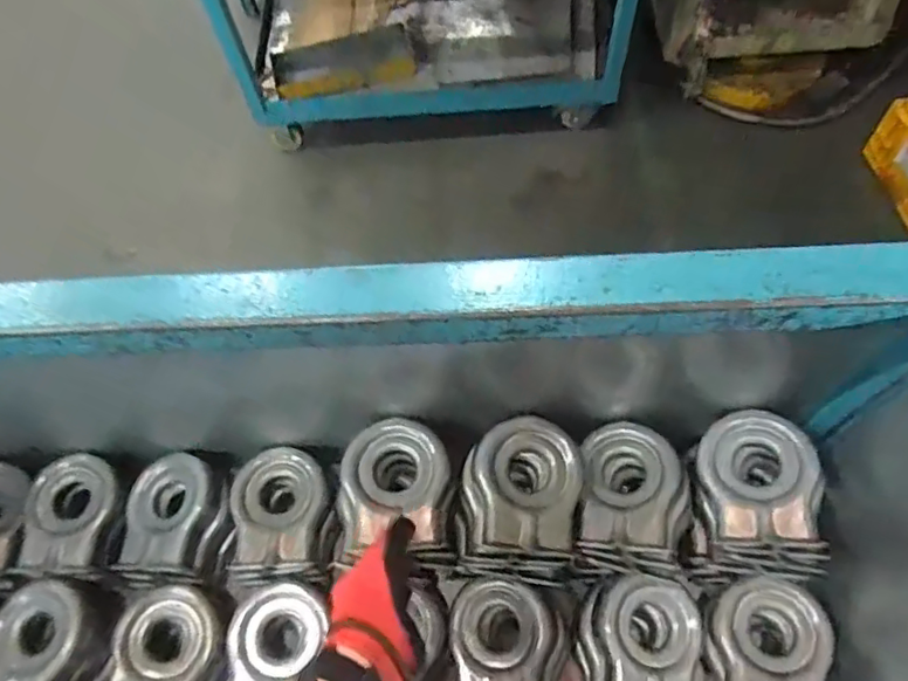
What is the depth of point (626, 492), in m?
0.605
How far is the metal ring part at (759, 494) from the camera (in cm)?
60.5
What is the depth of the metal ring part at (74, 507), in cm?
70.8
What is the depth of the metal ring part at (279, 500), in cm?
69.1
